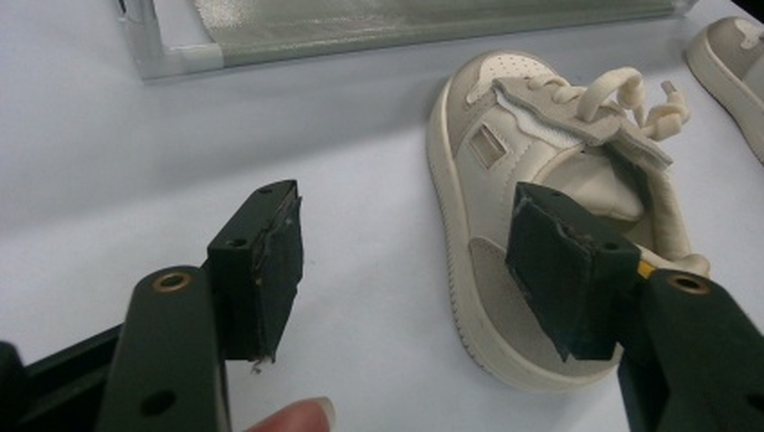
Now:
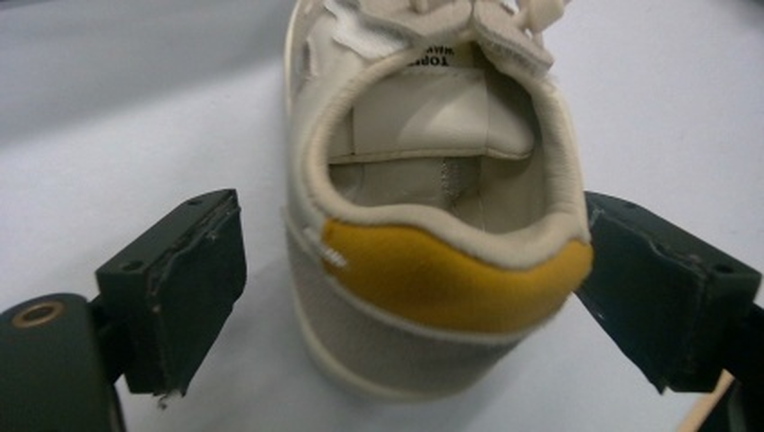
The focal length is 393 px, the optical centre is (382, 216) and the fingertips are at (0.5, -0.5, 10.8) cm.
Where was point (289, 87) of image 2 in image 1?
[449, 152]
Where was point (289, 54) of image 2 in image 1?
[444, 129]
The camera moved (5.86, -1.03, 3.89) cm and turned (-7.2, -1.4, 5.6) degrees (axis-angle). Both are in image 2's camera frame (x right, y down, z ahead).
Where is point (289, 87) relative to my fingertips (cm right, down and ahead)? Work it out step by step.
Match in image 1: (449, 152)
Lens distortion: small
Without the rotation = (449, 152) rotated by (7.2, 1.4, -5.6) degrees = (452, 93)
Disparity in x = 452 - 289 = 163 px
Pixels from centre = 452 - 382 = 70 px
Depth = (focal length · move right - pixels from centre · move ahead) / disparity = (393 · 5.86 - 70 · 3.89) / 163 = (2302.98 - 272.3) / 163 = 2030.68 / 163 = 12.5 cm
Right of the camera = (x - centre x) · depth / focal length = (289 - 382) · 12.5 / 393 = -3.0 cm
Down from the camera = (y - centre y) · depth / focal length = (87 - 216) · 12.5 / 393 = -4.1 cm
Offset = (right, down, depth) - fingertips = (-3.0, -4.1, 12.5) - (0.5, -0.5, 10.8) = (-3.5, -3.6, 1.7) cm
Between the fingers? no
